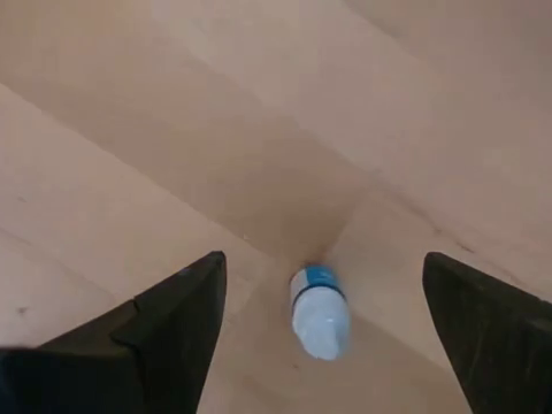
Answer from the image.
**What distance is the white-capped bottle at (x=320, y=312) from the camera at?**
Close to 10.8 cm.

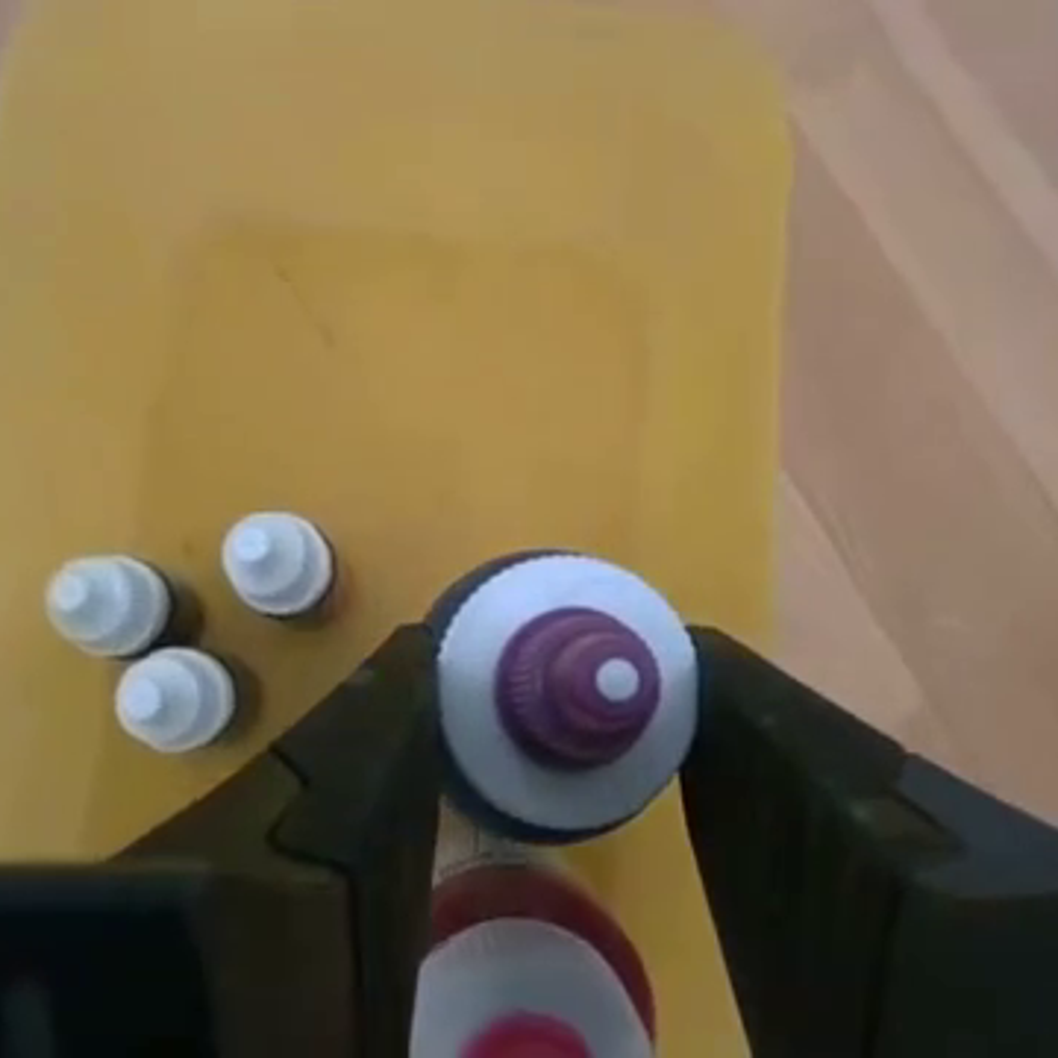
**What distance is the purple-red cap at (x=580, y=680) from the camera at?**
Close to 8.6 cm.

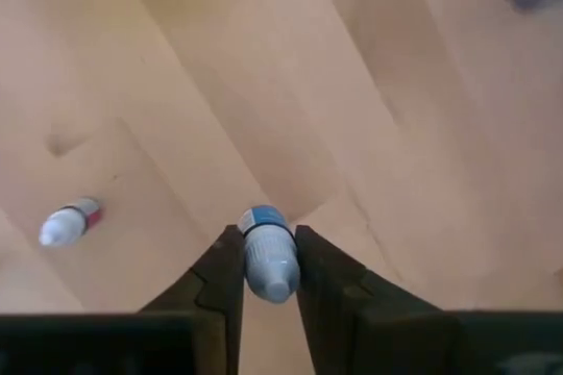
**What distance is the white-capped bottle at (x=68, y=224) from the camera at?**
Close to 17.0 cm.

